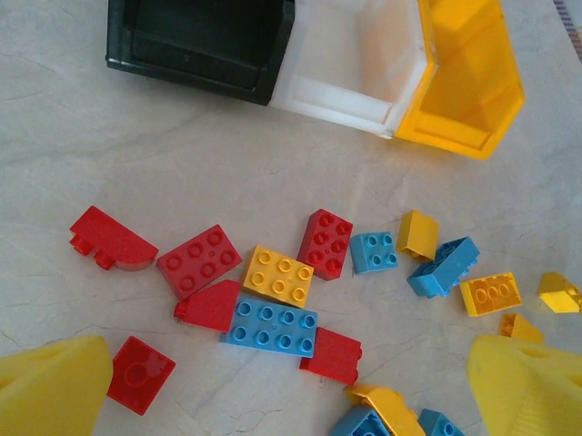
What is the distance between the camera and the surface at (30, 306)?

Around 0.211 m

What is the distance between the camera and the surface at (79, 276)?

Around 0.225 m

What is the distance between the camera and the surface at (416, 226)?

Around 0.324 m

